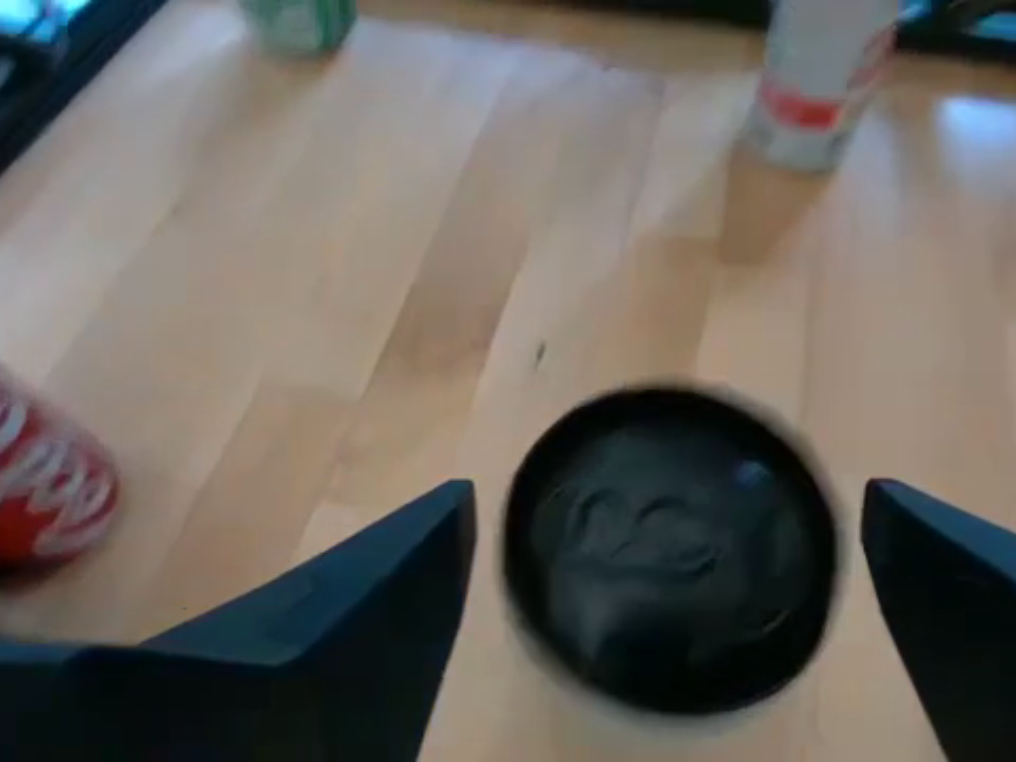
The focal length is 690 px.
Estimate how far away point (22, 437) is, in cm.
22.0
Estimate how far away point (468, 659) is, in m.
0.244
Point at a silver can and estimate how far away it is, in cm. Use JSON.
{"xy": [830, 39], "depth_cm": 31.1}
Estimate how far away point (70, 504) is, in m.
0.242
